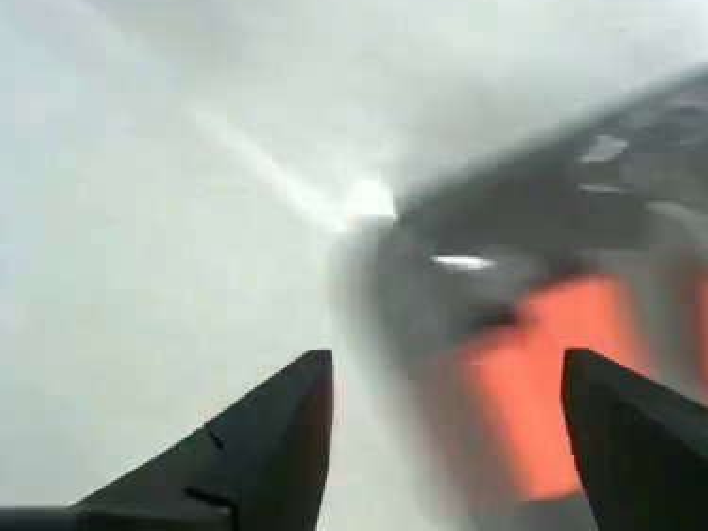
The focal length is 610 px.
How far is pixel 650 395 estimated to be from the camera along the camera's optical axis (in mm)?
82

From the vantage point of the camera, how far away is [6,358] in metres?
0.30

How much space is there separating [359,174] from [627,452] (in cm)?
17.8

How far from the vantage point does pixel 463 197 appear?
23.6 cm

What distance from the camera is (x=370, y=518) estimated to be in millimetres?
275

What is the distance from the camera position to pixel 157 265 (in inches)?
10.74

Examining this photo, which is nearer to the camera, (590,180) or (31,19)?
(590,180)

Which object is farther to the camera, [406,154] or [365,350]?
[365,350]

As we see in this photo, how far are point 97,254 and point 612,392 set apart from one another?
245mm

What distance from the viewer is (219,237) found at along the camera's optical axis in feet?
0.86

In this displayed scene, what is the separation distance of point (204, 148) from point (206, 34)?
44mm

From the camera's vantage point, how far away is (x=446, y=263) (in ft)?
0.80

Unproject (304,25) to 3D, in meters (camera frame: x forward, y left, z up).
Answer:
(0.237, 0.018, 0.091)

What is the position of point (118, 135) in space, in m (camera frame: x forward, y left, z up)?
(0.264, 0.097, 0.054)

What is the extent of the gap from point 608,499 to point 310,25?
0.666 ft

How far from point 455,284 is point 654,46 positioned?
0.11m

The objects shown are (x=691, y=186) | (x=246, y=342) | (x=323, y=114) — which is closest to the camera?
(x=691, y=186)

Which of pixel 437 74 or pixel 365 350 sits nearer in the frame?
pixel 437 74

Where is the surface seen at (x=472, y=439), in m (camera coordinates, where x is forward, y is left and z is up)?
(0.256, -0.051, -0.073)

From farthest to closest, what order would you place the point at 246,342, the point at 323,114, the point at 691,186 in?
the point at 246,342, the point at 323,114, the point at 691,186

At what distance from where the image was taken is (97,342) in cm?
28.8

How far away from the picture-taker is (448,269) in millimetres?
243

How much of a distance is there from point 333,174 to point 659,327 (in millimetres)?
140
